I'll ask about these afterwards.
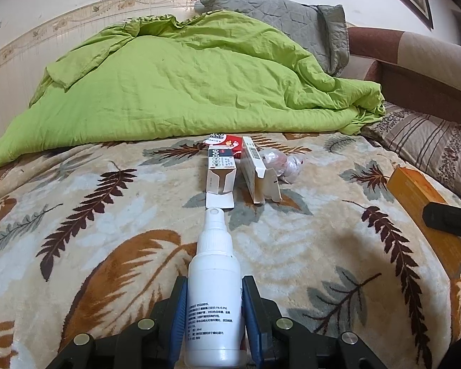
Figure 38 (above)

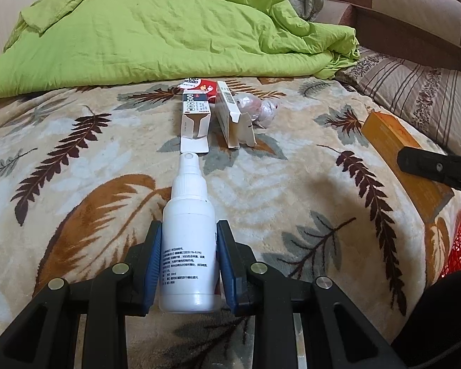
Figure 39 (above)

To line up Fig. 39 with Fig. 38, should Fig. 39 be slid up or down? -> down
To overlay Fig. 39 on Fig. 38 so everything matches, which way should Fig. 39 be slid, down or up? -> down
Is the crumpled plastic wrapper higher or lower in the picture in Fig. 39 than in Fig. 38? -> higher
